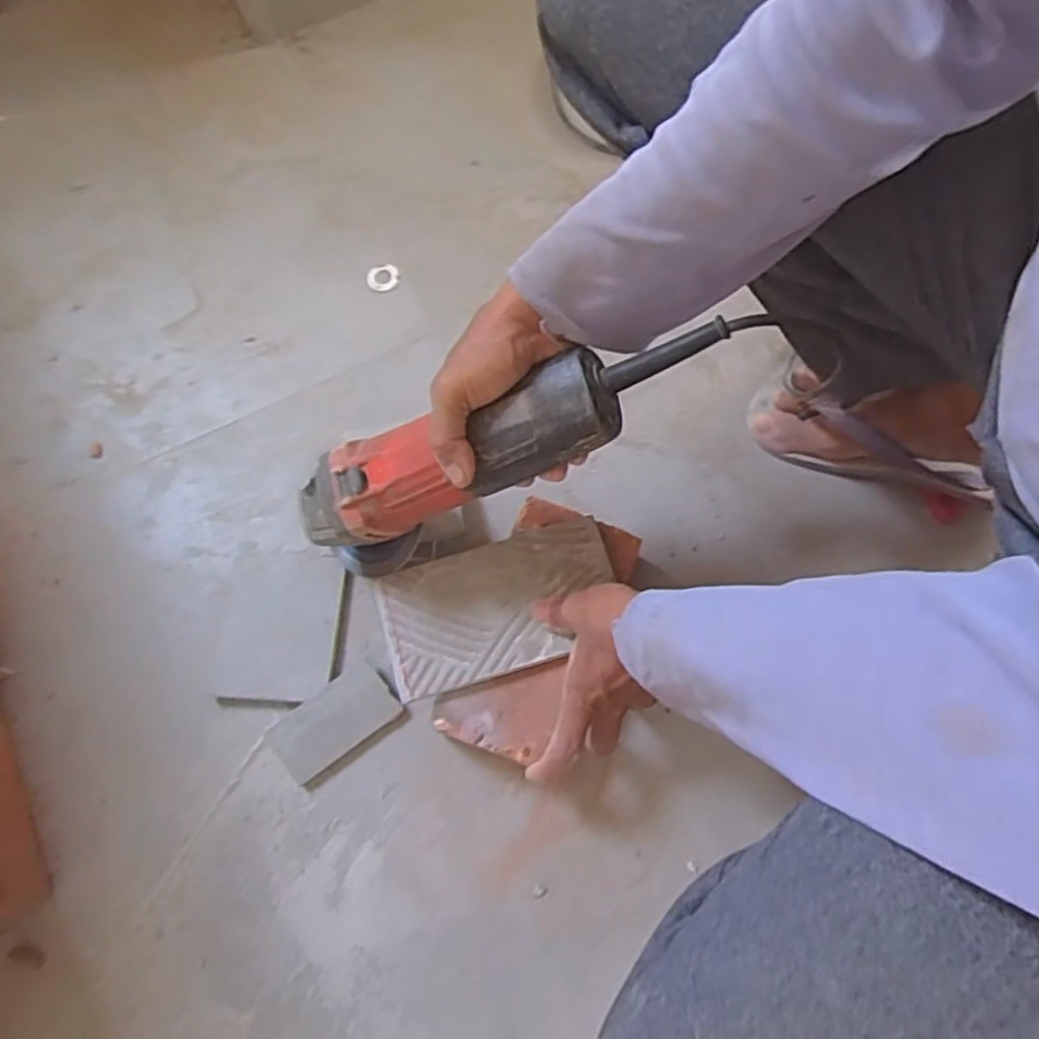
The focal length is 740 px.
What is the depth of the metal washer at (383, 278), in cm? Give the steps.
Opposite edges: (365, 278), (400, 278)
Real size: about 3.3 cm
Size in pixels = 400 - 365 = 35 px
Distance = focal length * real size / size in pixels = 740 * 3.3 / 35 = 69.8 cm
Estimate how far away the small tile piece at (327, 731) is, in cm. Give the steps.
Opposite edges: (279, 761), (386, 682)
Real size: about 10.0 cm
Size in pixels = sqrt((386 - 279)^2 + (761 - 682)^2) = 133 px
Distance = focal length * real size / size in pixels = 740 * 10.0 / 133 = 55.6 cm
